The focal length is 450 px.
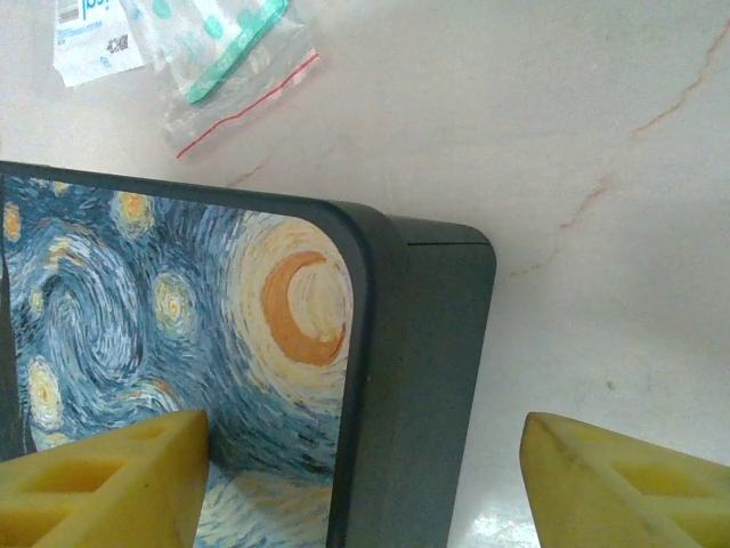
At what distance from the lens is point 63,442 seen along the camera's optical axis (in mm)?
131

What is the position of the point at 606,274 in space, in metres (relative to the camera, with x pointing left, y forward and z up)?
(-0.064, 0.118, 0.000)

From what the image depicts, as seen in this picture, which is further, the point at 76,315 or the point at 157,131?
the point at 157,131

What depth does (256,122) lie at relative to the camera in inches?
7.19

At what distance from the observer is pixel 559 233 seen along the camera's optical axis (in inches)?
4.87

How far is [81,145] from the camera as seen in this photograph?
0.856 feet

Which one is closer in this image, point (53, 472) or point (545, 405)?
point (53, 472)

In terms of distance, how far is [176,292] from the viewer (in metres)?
0.10

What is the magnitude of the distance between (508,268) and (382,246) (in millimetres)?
69

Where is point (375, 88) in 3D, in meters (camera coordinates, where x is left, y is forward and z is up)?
(-0.004, 0.152, 0.063)

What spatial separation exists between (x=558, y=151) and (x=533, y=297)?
0.04 m

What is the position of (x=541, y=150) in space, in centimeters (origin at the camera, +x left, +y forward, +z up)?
(-5.0, 12.5, 3.5)

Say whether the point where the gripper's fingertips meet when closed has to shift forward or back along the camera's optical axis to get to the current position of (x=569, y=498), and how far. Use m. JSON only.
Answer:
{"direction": "back", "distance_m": 0.019}

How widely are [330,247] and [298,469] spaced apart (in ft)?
0.14

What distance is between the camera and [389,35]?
14.8 cm

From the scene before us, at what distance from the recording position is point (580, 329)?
122 millimetres

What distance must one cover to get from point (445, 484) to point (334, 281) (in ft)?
0.27

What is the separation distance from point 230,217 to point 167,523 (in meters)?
0.06

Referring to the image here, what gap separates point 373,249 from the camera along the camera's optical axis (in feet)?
0.24

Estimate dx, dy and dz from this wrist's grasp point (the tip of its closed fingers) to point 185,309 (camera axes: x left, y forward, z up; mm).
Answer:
(40, 3, 26)

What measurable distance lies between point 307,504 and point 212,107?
172 mm

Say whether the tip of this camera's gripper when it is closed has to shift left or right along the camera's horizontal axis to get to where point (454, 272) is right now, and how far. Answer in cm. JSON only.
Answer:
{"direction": "right", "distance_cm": 2.0}

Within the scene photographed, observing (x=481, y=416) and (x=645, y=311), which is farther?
(x=481, y=416)

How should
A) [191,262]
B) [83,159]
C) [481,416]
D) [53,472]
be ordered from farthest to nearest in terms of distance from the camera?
[83,159]
[481,416]
[191,262]
[53,472]

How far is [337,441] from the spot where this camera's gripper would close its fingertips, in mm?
19

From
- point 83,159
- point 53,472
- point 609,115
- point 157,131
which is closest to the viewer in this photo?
point 53,472

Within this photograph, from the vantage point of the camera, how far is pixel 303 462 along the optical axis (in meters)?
0.08
